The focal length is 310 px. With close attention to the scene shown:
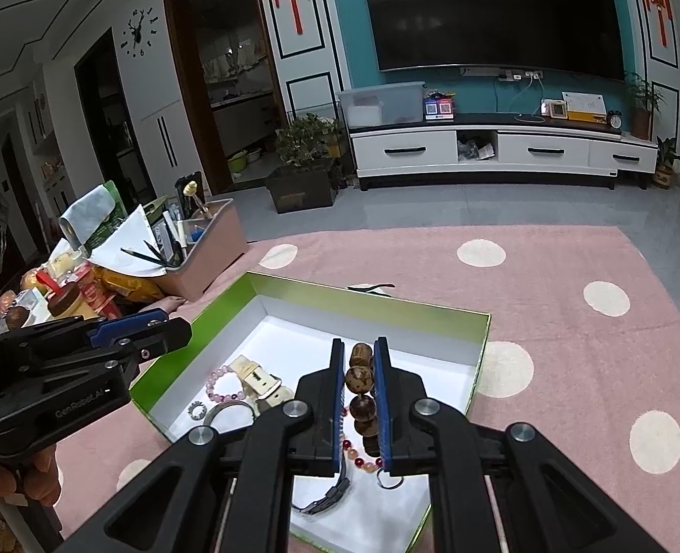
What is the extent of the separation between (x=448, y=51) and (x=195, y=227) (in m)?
1.771

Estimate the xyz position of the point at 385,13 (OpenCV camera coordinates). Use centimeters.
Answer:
(24.1, -157.4, 136.2)

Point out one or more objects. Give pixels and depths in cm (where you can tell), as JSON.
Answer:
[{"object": "brown wooden bead bracelet", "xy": [361, 380]}, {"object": "cream watch", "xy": [260, 383], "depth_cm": 24.5}, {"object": "pink bead bracelet", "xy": [222, 385]}, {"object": "dark watch", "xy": [330, 498], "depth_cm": 18.9}, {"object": "box", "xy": [479, 343]}]

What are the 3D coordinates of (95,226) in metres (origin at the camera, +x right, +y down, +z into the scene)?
(-0.525, -0.100, 0.508)

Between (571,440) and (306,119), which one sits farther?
(306,119)

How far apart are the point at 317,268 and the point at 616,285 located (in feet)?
1.447

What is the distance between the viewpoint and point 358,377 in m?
0.117

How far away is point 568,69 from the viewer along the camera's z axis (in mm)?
1191

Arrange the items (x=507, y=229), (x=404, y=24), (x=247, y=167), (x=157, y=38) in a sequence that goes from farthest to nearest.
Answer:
1. (x=247, y=167)
2. (x=157, y=38)
3. (x=404, y=24)
4. (x=507, y=229)

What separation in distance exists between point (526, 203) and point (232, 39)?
4005 millimetres

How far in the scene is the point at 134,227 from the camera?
0.493 metres

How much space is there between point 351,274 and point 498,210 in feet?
4.137

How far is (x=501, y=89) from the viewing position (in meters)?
1.493

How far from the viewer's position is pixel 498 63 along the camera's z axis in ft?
4.454

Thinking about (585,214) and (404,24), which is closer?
(585,214)

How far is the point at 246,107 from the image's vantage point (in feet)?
10.090

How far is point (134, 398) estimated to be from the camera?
240mm

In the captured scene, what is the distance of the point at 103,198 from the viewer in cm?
52.6
